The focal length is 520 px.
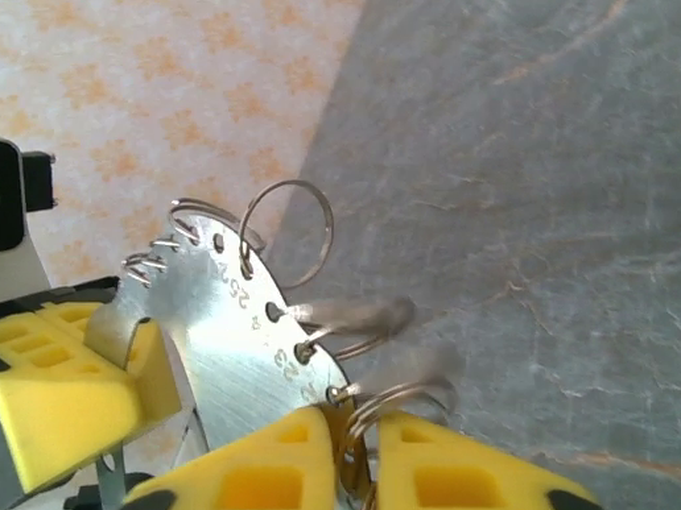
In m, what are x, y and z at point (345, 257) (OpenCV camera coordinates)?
(0.005, 0.002, 0.504)

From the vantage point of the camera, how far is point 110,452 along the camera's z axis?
5.77 inches

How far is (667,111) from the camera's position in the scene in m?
0.249

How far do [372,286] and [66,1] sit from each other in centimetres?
52.2

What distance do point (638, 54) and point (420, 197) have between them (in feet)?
0.620

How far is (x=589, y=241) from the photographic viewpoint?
26.5cm

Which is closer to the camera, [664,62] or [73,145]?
[664,62]

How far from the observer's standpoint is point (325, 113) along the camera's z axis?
694 millimetres

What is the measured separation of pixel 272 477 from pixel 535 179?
0.934ft

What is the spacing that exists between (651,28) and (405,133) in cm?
23.4

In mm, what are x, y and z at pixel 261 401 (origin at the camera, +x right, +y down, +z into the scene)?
(-17, 31, 111)

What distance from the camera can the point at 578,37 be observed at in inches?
12.60

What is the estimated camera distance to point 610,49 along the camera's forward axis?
0.294 m

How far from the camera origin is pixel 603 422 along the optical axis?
0.751ft

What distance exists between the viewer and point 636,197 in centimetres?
24.9

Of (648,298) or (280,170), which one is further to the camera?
(280,170)

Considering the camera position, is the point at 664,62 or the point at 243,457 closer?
the point at 243,457
